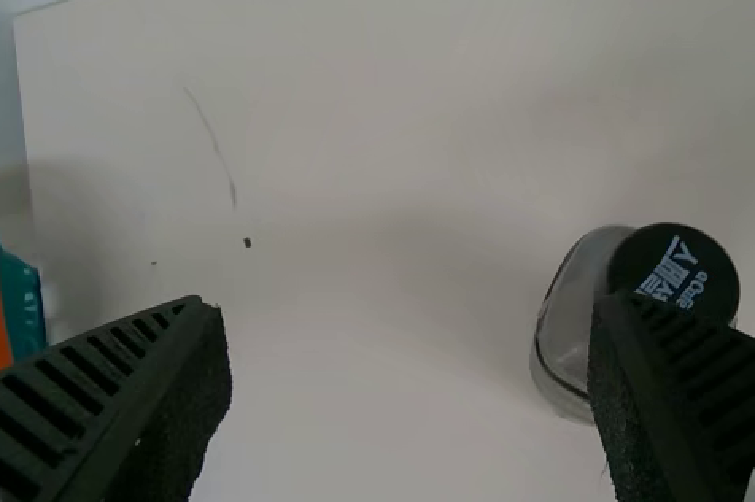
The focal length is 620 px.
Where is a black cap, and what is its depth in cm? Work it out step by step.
Location: (674, 264)
Endpoints: (617, 250), (738, 283)
Size in the image = sqrt((738 - 617)^2 + (283 - 250)^2) = 125 px
Physical size ≈ 3.4 cm
Depth = focal length * physical size / size in the image = 620 * 3.4 / 125 = 16.9 cm
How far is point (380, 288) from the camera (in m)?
0.355
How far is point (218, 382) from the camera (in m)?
0.117
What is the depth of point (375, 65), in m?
0.401
